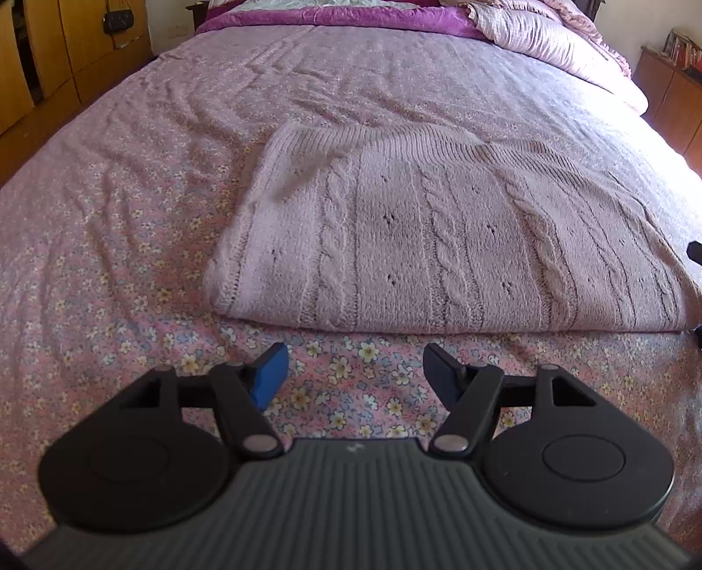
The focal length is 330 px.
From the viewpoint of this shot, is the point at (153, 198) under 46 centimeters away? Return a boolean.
true

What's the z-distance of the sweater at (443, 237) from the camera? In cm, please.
The sweater at (443, 237) is at a depth of 22.0 centimeters.

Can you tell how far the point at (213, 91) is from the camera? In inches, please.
The distance between the lens and the point at (213, 91) is 17.2 inches.

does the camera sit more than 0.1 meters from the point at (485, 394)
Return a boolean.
false

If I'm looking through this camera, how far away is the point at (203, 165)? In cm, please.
The z-distance from the camera to the point at (203, 165) is 29.1 centimeters.

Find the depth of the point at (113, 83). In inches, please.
The point at (113, 83) is at a depth of 59.2 inches.

